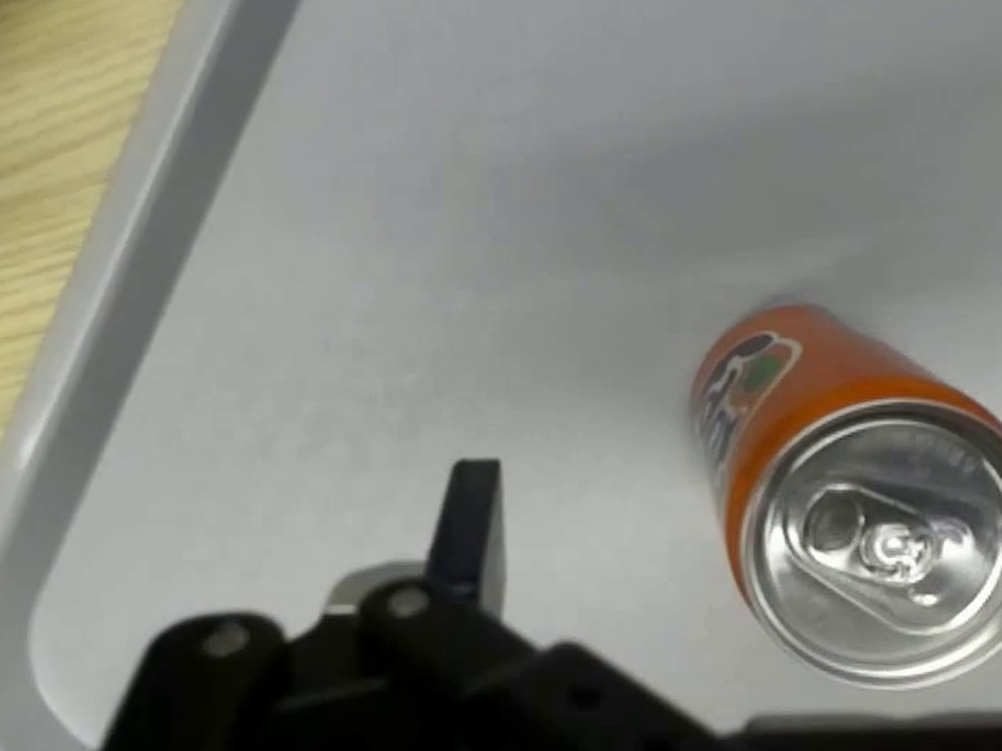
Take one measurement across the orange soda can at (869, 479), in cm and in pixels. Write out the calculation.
True size ≈ 5.9 cm
Edges: (771, 634), (935, 376)
Apparent size = √((935 - 771)² + (634 - 376)²) = 306 px
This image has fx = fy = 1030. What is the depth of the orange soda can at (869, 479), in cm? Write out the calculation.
Distance = focal length · true size / apparent size = 1030 · 5.9 / 306 = 19.9 cm
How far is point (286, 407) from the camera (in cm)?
28.9
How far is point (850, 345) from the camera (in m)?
0.227
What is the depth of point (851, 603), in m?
0.199
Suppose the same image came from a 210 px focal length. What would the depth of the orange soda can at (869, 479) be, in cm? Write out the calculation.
Distance = focal length · true size / apparent size = 210 · 5.9 / 306 = 4.0 cm
